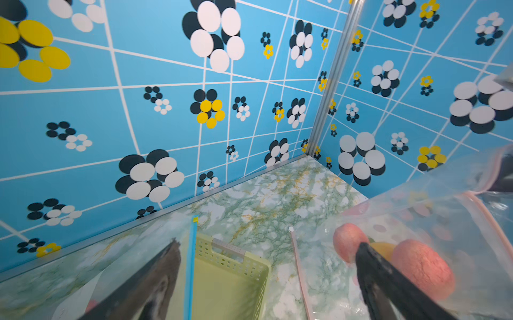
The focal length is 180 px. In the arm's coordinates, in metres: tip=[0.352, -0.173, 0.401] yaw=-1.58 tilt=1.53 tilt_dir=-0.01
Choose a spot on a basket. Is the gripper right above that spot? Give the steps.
Basket: pixel (230, 265)
Going straight down, the gripper lands: below the picture
Gap right in the picture ~ -0.025 m
Gap up in the picture ~ 0.187 m
Picture right, in the arm's axes = (cos(yaw), sin(yaw)) = (cos(-1.58), sin(-1.58)) = (-0.009, -1.000)
Picture up, in the arm's axes = (-sin(yaw), cos(yaw)) = (1.000, -0.009)
Move = gap right * picture right + gap up * picture up = -0.025 * (-0.009, -1.000) + 0.187 * (1.000, -0.009) = (0.187, 0.023) m
Goal = tip + move = (0.352, -0.173) + (0.187, 0.023) = (0.539, -0.150) m
Length of the move = sqrt(0.187**2 + 0.023**2) = 0.188 m
Lined up (within 0.02 m)? 0.188 >= 0.02, so no
